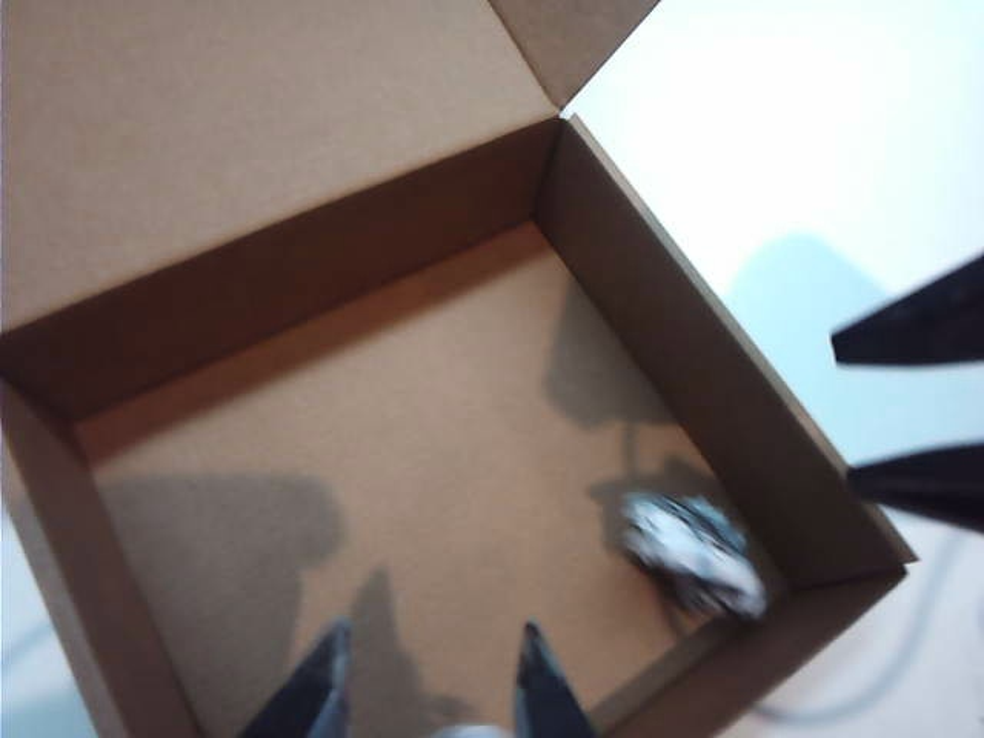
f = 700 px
the box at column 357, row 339 distance along gripper axis: 17.7cm
left or right from the fingertips to the box: left
